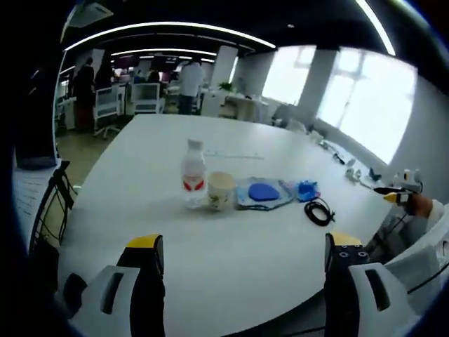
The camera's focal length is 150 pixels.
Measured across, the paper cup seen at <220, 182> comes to 6.1 cm.
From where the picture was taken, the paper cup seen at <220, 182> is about 35.5 cm away.
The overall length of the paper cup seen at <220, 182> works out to 9.3 cm.
